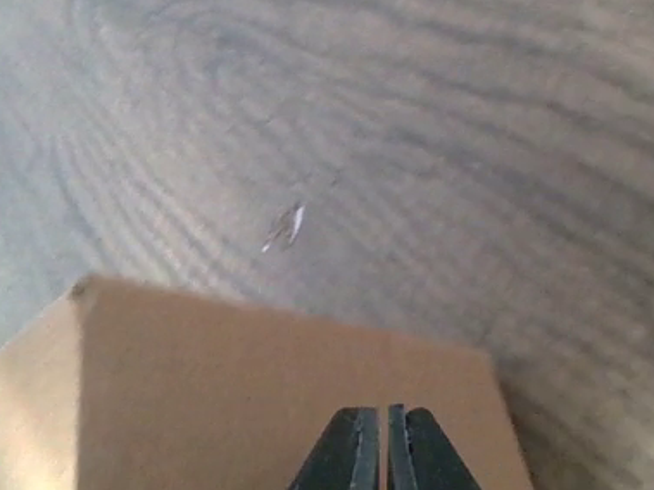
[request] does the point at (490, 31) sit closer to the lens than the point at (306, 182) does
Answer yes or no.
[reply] Yes
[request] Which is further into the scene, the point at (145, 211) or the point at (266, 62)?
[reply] The point at (145, 211)
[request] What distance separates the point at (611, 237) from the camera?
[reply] 13.6 cm
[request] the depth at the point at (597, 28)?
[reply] 14.2 cm
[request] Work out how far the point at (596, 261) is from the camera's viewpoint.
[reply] 13.8 cm
